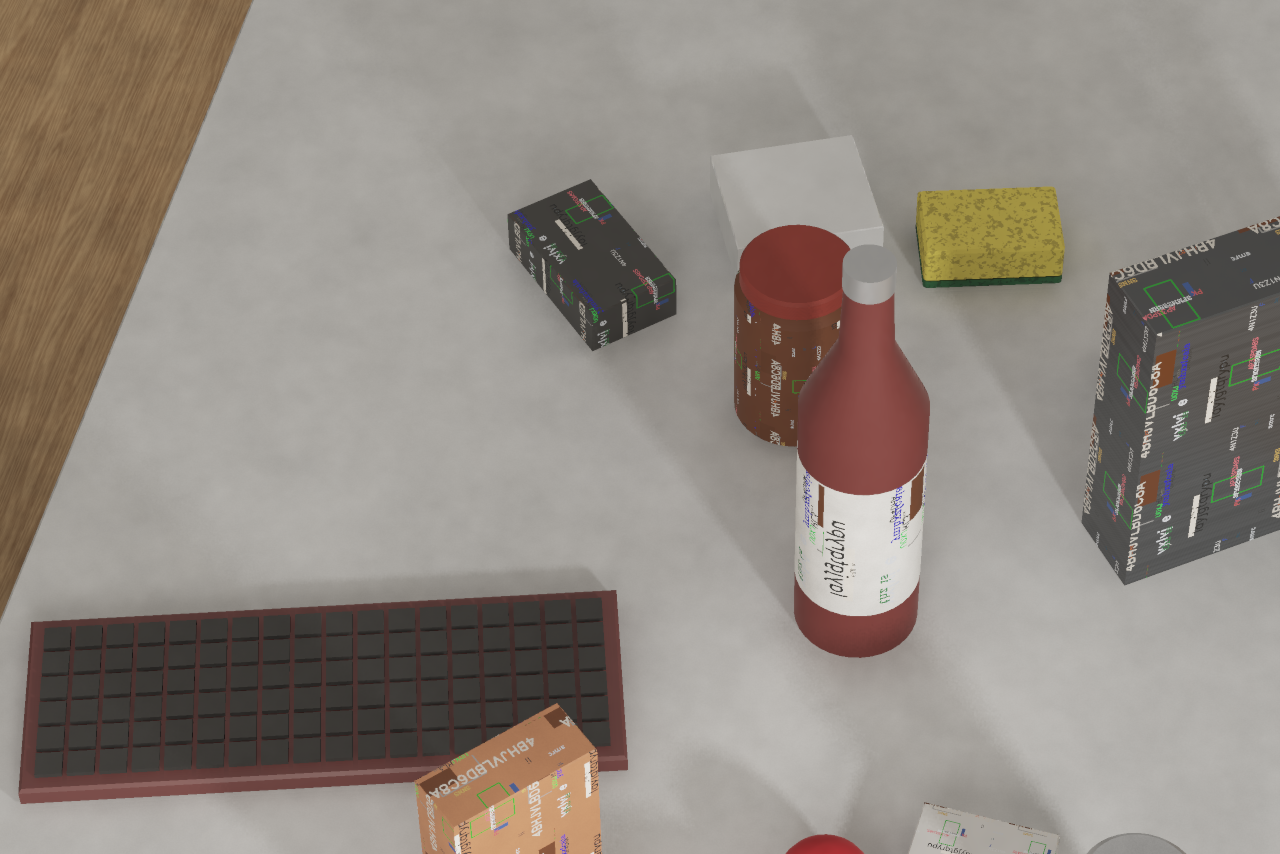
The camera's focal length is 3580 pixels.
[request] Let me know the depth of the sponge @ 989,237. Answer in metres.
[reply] 2.36 m.
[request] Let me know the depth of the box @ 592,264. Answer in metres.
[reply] 2.35 m.
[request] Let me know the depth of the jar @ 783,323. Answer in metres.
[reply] 2.20 m.
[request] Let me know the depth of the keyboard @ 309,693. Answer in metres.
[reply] 2.14 m.
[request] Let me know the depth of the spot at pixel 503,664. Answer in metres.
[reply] 2.15 m.
